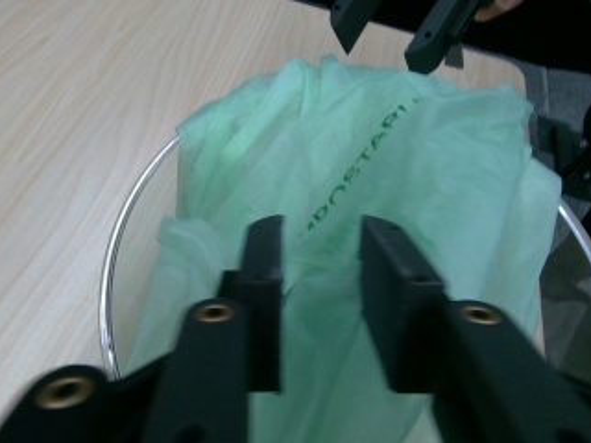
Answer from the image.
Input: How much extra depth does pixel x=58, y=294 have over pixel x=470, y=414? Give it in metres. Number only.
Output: 0.199
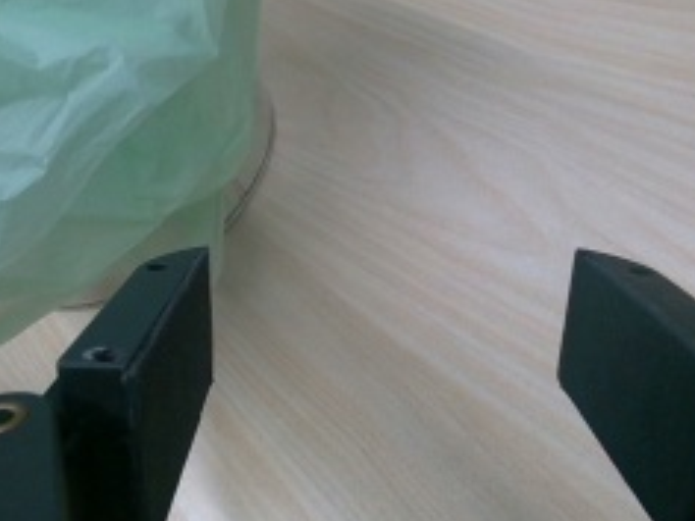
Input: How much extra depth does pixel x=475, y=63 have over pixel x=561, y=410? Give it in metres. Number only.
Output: 0.080
